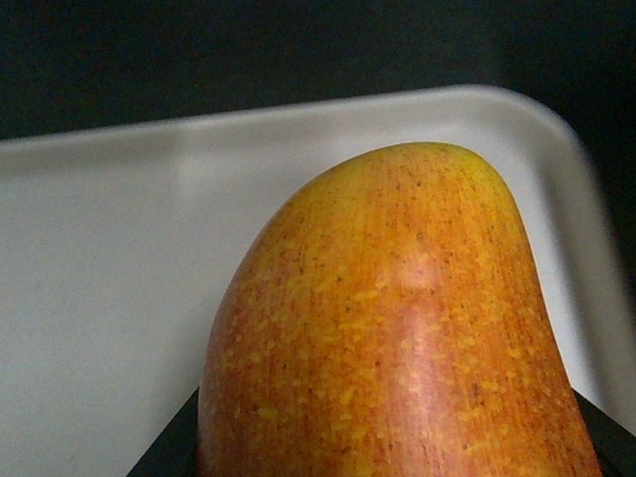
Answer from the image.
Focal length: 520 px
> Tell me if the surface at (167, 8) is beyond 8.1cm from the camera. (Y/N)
Y.
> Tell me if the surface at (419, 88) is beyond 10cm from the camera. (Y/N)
Y.
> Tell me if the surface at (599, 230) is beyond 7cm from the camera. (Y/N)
Y.
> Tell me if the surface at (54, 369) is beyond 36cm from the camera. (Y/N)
N.
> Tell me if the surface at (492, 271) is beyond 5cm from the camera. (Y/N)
Y.
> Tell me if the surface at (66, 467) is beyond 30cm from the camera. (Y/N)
N.
